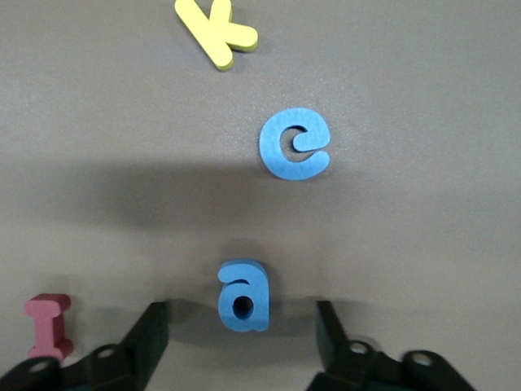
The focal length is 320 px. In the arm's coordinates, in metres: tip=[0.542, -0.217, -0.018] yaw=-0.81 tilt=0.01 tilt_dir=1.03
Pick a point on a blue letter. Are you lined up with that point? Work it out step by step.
Blue letter: pixel (245, 293)
Where the gripper would land: (241, 311)
Offset right in the picture ≈ 0.003 m
Offset up in the picture ≈ 0.018 m
Picture right, in the arm's axes = (cos(yaw), sin(yaw)) = (cos(-0.81), sin(-0.81)) = (0.689, -0.724)
Picture up, in the arm's axes = (-sin(yaw), cos(yaw)) = (0.724, 0.689)
Move = offset right · picture right + offset up · picture up = 0.003 · (0.689, -0.724) + 0.018 · (0.724, 0.689) = (0.015, 0.010) m
New position = tip + move = (0.542, -0.217) + (0.015, 0.010) = (0.557, -0.207) m
Length of the move = √(0.015² + 0.010²) = 0.018 m
Lined up (within 0.02 m)? 0.018 < 0.02, so yes
